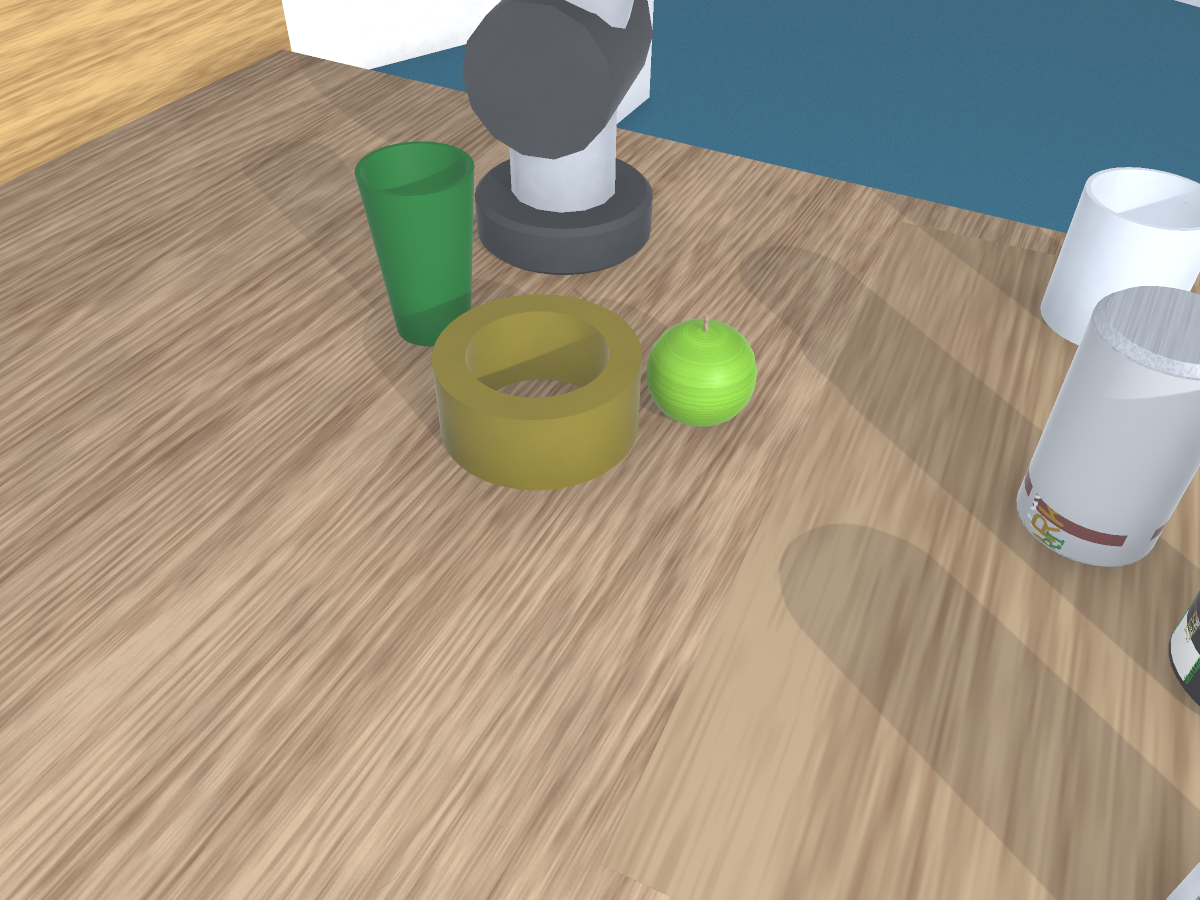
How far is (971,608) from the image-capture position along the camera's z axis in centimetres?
46.0

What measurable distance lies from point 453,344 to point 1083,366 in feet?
1.002

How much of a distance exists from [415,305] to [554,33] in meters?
0.175

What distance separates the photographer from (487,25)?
574mm

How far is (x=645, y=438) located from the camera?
0.546m

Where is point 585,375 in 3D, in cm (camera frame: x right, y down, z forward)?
(-0.8, -4.3, 57.0)

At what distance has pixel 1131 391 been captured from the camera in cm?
41.4

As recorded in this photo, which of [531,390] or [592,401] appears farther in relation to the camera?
[531,390]

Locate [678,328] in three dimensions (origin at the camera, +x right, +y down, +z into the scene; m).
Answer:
(0.042, -0.065, 0.533)

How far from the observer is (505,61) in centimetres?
58.5

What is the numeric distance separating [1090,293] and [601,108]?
1.025 ft

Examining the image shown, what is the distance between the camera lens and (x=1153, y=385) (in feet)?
1.335

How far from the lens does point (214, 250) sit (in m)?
0.687

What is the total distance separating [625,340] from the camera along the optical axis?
532 mm

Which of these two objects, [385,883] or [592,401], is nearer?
[385,883]

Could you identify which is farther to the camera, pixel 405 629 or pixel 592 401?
pixel 592 401

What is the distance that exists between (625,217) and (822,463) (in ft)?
0.752
